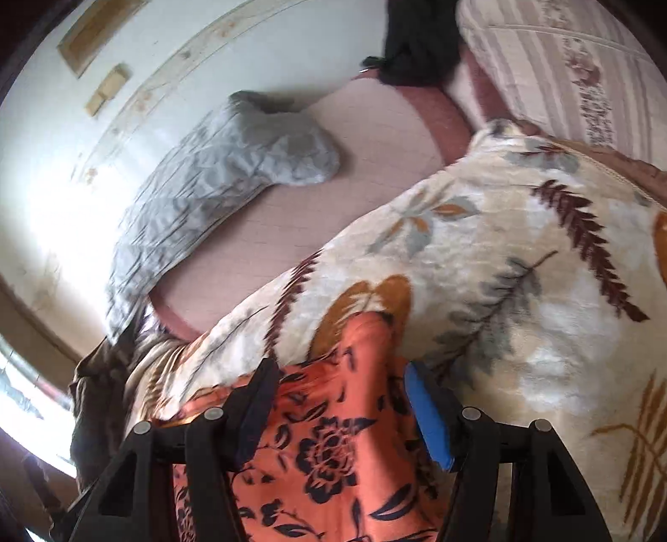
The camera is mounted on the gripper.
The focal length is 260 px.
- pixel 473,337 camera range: 18.4 centimeters
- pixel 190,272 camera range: 45.7 centimeters
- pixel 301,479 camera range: 15.6 centimeters
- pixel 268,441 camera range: 19.2 centimeters
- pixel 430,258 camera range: 27.1 centimeters
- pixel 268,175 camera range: 36.6 centimeters
